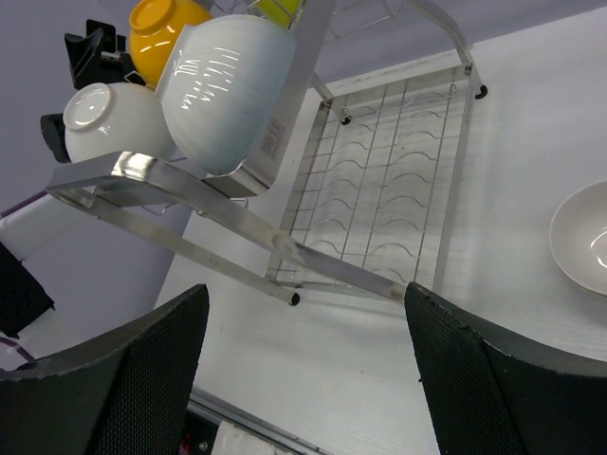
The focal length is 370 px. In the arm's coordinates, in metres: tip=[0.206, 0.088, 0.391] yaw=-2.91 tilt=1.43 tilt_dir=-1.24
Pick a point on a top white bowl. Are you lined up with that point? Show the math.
Top white bowl: pixel (579, 227)
Going straight down, the gripper lands at: (509, 384)
Offset right in the picture: about 0.114 m
Offset up in the picture: about 0.139 m
Picture right, in the arm's axes = (cos(yaw), sin(yaw)) = (cos(-2.91), sin(-2.91)) = (-0.973, -0.230)
Picture up, in the arm's axes = (-sin(yaw), cos(yaw)) = (0.230, -0.973)
Move = offset right * picture right + offset up * picture up = 0.114 * (-0.973, -0.230) + 0.139 * (0.230, -0.973) = (-0.079, -0.161) m
Goal = tip + move = (0.206, 0.088) + (-0.079, -0.161) = (0.127, -0.073) m
Length of the move = sqrt((-0.079)^2 + (-0.161)^2) = 0.179 m
Lined up (within 0.02 m)? 0.179 >= 0.02, so no
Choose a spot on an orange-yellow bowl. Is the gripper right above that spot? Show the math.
Orange-yellow bowl: pixel (156, 21)
Going straight down, the gripper lands at: (509, 384)
Offset right in the picture: about -0.173 m
Offset up in the picture: about 0.317 m
Picture right, in the arm's axes = (cos(yaw), sin(yaw)) = (cos(-2.91), sin(-2.91)) = (-0.973, -0.230)
Picture up, in the arm's axes = (-sin(yaw), cos(yaw)) = (0.230, -0.973)
Move = offset right * picture right + offset up * picture up = -0.173 * (-0.973, -0.230) + 0.317 * (0.230, -0.973) = (0.241, -0.269) m
Goal = tip + move = (0.206, 0.088) + (0.241, -0.269) = (0.447, -0.181) m
Length of the move = sqrt(0.241^2 + (-0.269)^2) = 0.361 m
Lined up (within 0.02 m)? 0.361 >= 0.02, so no
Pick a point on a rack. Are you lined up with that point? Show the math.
Rack: pixel (367, 222)
Going straight down, the gripper lands at: (509, 384)
Offset right in the picture: about -0.133 m
Offset up in the picture: about 0.238 m
Picture right, in the arm's axes = (cos(yaw), sin(yaw)) = (cos(-2.91), sin(-2.91)) = (-0.973, -0.230)
Picture up, in the arm's axes = (-sin(yaw), cos(yaw)) = (0.230, -0.973)
Move = offset right * picture right + offset up * picture up = -0.133 * (-0.973, -0.230) + 0.238 * (0.230, -0.973) = (0.184, -0.201) m
Goal = tip + move = (0.206, 0.088) + (0.184, -0.201) = (0.390, -0.113) m
Length of the move = sqrt(0.184^2 + (-0.201)^2) = 0.273 m
Lined up (within 0.02 m)? 0.273 >= 0.02, so no
